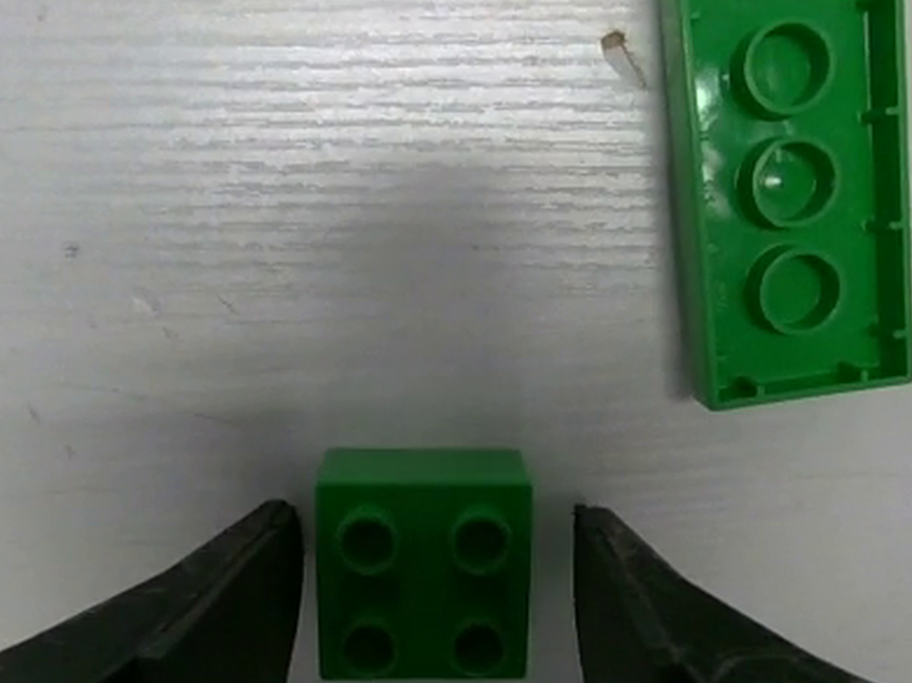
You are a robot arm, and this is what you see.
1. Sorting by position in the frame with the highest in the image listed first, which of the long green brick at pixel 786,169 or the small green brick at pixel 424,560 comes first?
The long green brick.
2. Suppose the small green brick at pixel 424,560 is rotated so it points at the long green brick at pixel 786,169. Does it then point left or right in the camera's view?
Right.
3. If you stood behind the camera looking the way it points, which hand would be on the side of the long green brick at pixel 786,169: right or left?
Right.
